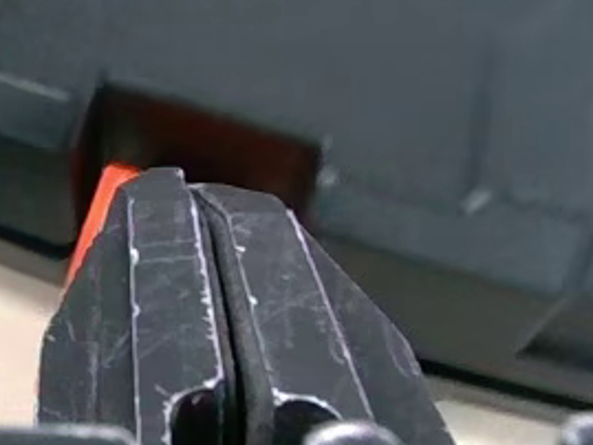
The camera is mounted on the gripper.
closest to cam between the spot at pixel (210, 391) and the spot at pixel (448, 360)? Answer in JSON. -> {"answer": "spot at pixel (210, 391)"}
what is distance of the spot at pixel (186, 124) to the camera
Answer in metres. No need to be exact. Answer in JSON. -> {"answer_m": 0.13}
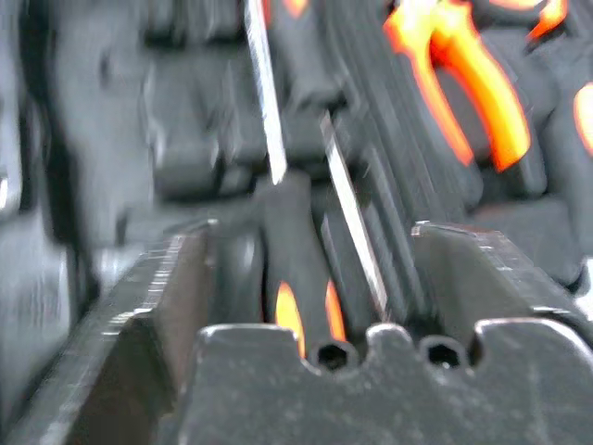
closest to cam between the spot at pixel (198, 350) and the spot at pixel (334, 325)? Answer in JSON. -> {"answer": "spot at pixel (198, 350)"}
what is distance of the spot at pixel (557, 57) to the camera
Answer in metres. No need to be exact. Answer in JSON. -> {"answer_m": 0.18}
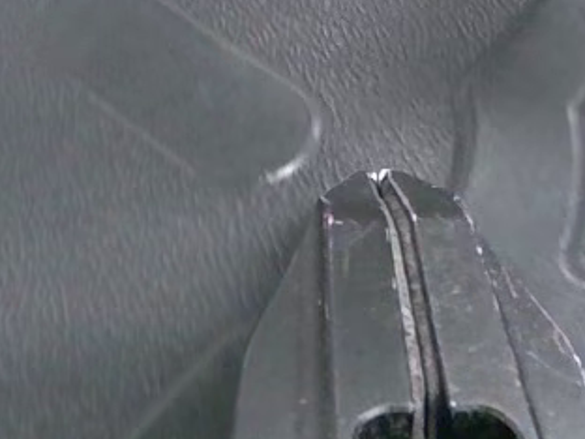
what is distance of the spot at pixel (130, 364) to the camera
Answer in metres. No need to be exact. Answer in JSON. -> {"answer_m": 0.11}
